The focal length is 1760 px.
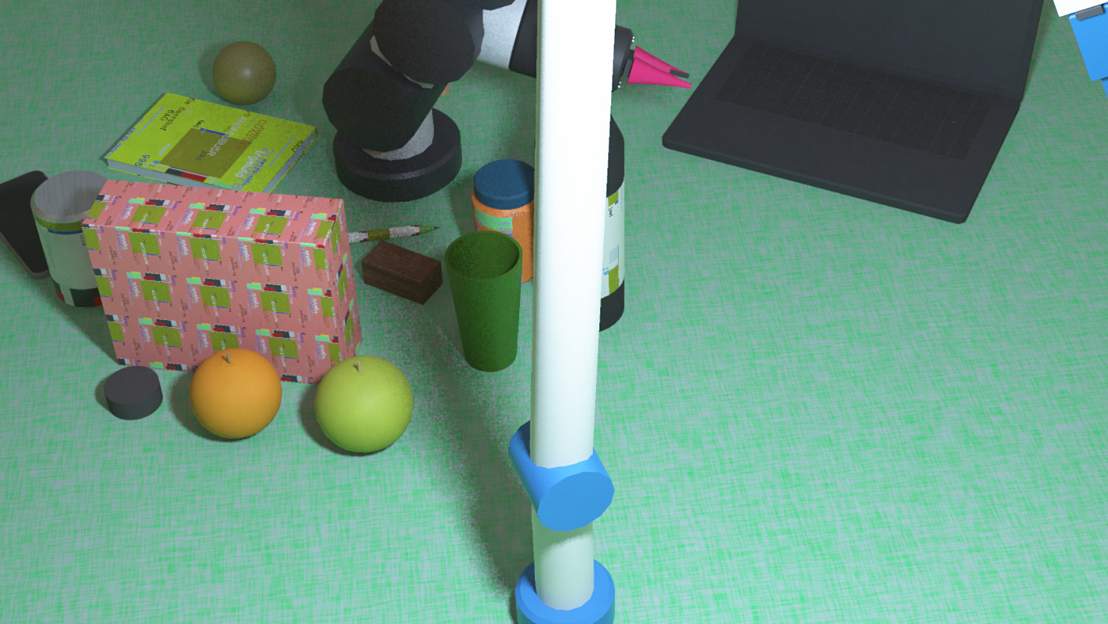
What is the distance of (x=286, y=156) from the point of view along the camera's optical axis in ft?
5.805

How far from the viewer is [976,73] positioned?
5.955 feet

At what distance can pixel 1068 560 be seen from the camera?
4.515ft

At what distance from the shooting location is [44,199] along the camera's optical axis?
5.159 feet

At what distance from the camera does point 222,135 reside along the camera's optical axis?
179.9cm

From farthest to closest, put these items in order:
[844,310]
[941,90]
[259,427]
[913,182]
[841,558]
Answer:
[941,90], [913,182], [844,310], [259,427], [841,558]

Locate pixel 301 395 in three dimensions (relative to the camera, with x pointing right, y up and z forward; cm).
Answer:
(-22.0, -7.3, 153.5)

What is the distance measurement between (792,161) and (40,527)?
793 millimetres

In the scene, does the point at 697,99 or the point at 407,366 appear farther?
the point at 697,99

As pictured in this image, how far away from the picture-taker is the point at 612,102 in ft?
6.057

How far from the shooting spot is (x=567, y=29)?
3.206ft

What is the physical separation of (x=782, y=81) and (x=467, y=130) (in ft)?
1.097

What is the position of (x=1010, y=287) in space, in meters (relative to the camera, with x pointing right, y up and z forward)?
(0.418, 0.023, 1.615)

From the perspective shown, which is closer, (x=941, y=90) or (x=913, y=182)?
(x=913, y=182)

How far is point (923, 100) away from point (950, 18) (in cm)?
8.7

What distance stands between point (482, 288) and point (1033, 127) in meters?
0.657

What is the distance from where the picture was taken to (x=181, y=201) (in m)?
1.479
